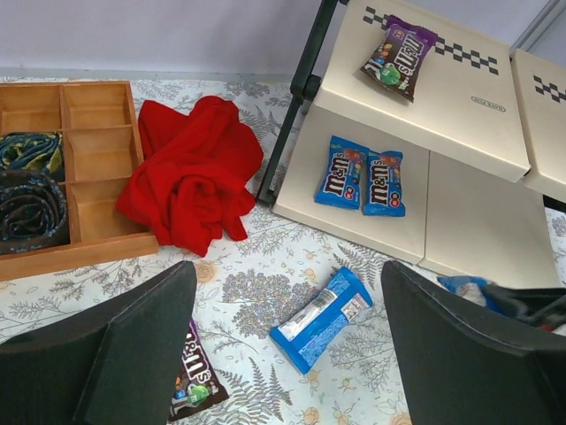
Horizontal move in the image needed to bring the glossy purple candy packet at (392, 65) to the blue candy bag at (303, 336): left.
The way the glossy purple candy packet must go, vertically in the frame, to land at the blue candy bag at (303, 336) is down.
